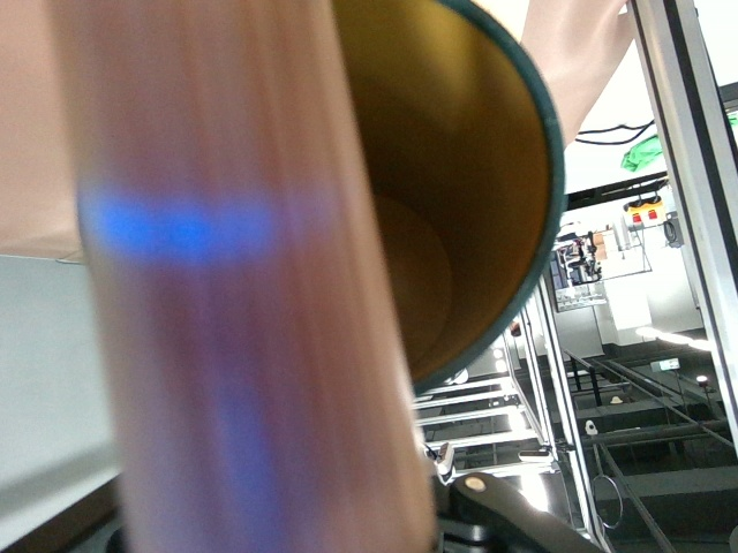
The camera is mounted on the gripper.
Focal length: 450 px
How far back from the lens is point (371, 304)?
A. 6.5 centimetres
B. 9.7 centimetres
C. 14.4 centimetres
A
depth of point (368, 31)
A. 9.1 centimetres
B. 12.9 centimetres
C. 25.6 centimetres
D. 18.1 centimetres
A
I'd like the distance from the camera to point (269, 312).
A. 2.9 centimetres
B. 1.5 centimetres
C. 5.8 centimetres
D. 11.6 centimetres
C
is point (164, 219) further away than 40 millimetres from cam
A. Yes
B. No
A
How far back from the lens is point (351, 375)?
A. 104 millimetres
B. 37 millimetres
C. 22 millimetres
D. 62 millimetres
D
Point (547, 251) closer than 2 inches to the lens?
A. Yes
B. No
B
